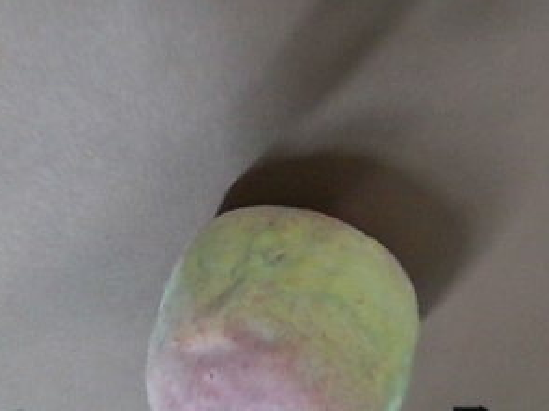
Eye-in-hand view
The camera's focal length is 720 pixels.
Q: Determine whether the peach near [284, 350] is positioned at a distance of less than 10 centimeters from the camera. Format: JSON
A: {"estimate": false}
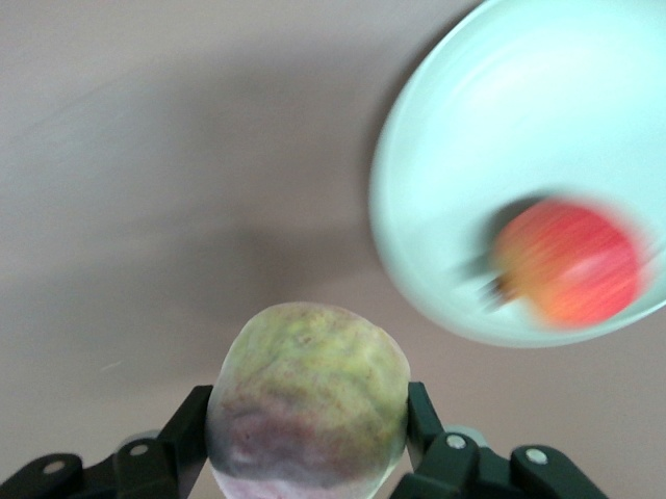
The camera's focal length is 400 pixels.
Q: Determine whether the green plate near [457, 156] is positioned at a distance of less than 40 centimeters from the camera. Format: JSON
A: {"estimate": true}
